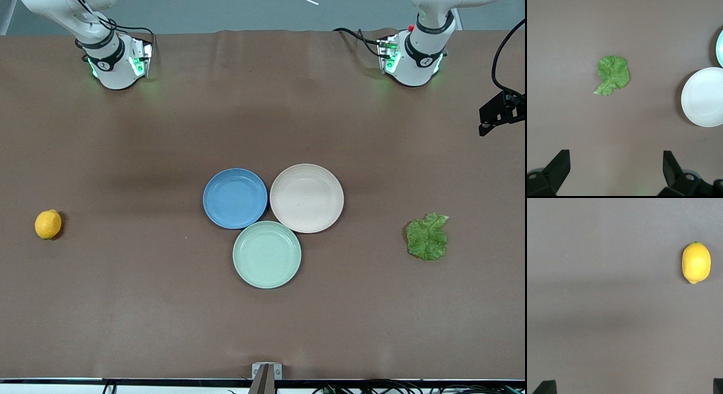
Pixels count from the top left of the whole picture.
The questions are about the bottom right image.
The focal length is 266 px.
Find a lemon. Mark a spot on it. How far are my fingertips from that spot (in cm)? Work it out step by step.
Where the fingertips would meet: at (635, 384), depth ≈ 16.4 cm
Lemon: at (695, 263), depth ≈ 54.7 cm
Ahead = object depth − fingertip depth = 54.7 − 16.4 = 38.3 cm
Right of the fingertips ≈ 10.0 cm
Down from the fingertips ≈ -10.9 cm
Distance = √(ahead² + right² + down²) = √(38.3² + 10.0² + (-10.9)²) = 41.1 cm
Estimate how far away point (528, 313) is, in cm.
64.0
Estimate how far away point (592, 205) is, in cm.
59.1
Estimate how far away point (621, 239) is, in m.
0.604
